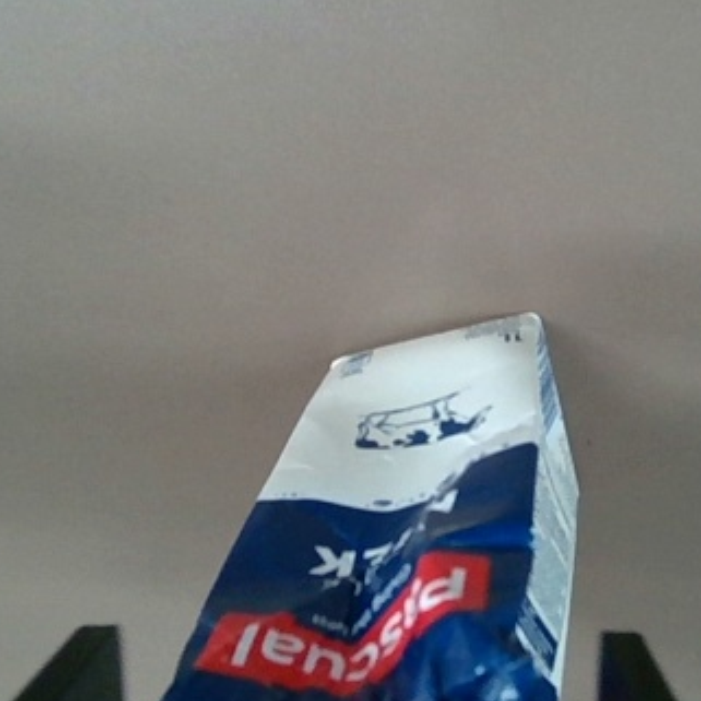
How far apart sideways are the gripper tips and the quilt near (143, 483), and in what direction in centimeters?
not in view
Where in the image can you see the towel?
no towel visible
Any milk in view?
yes
